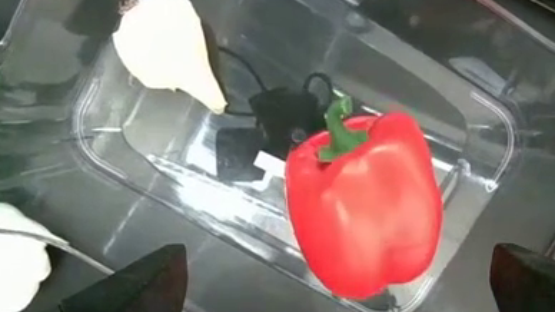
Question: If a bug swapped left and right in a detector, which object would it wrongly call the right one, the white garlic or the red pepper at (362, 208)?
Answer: the white garlic

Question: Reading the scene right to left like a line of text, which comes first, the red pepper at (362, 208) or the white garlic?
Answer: the red pepper

